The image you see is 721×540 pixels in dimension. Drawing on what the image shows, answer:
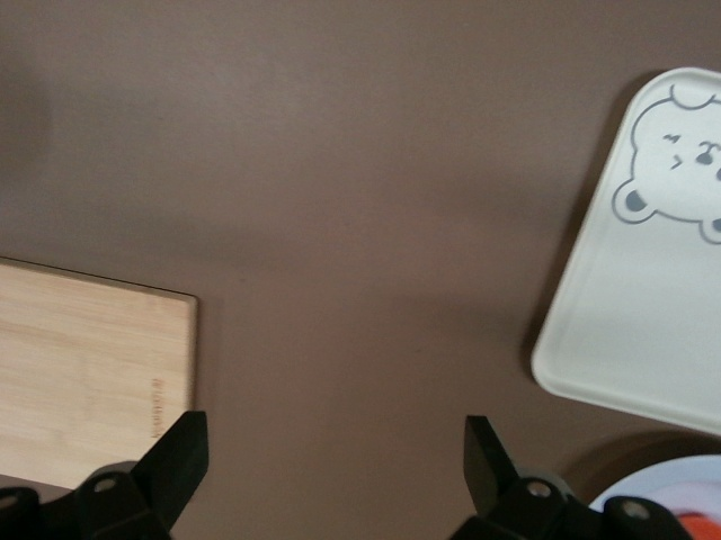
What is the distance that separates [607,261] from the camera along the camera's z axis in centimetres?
34.9

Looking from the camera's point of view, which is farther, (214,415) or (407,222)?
(214,415)

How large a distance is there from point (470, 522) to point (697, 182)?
1.157ft

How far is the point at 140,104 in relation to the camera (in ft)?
1.136

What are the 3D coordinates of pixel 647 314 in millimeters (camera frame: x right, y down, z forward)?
(234, 33, 358)

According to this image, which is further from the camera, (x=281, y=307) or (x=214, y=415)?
(x=214, y=415)

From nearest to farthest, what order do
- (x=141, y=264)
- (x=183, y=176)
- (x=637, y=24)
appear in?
1. (x=637, y=24)
2. (x=183, y=176)
3. (x=141, y=264)

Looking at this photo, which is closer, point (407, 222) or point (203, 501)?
point (407, 222)

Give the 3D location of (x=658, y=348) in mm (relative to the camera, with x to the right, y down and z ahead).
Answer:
(248, 62, 365)

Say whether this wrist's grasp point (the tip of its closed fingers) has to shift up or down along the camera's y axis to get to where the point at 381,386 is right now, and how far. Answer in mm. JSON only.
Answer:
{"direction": "down", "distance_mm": 40}

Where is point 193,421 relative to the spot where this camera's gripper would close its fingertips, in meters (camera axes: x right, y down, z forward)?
(-0.045, -0.015, -0.025)

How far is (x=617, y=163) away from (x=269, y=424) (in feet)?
1.238

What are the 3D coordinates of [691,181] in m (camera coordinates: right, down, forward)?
(0.247, -0.070, 0.326)

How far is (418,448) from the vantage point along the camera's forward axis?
1.370 feet

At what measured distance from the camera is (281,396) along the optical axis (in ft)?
1.357

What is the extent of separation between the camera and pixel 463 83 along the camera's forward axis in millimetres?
322

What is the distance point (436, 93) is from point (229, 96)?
6.30 inches

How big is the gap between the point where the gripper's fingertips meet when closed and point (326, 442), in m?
0.280

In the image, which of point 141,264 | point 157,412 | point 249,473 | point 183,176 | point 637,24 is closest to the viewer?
point 637,24

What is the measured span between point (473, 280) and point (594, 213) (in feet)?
0.348

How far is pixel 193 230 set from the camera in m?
0.373

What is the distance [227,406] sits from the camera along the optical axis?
0.422 m

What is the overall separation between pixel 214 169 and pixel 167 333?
0.152 metres

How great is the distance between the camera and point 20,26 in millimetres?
337

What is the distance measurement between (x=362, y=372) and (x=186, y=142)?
24.8 centimetres

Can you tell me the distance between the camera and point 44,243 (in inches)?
15.29

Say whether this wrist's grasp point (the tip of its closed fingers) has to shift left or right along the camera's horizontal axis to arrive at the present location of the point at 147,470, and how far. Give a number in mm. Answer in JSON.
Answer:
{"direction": "left", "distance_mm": 47}
